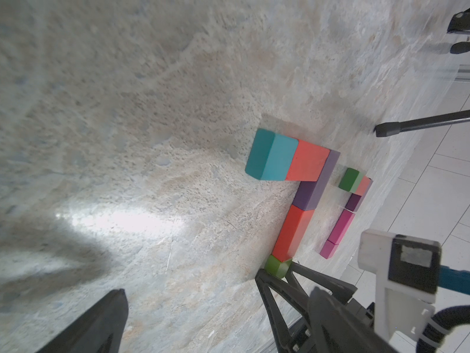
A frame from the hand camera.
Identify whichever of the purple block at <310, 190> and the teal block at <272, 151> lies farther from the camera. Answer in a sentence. Given the purple block at <310, 190> and the teal block at <272, 151>, the farther one from the lens is the purple block.
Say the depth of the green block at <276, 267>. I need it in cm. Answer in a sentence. From the viewpoint of this photo, the green block at <276, 267> is 21.5 cm away.
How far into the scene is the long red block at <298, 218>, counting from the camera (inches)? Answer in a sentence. The camera is separated from the long red block at <298, 218> by 7.8 in.
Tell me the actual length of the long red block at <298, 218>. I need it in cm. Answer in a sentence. The actual length of the long red block at <298, 218> is close to 5.8 cm.
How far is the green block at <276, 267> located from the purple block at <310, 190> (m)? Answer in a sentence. Measured in 3D, the distance from the green block at <276, 267> to the purple block at <310, 190> is 0.087 m.
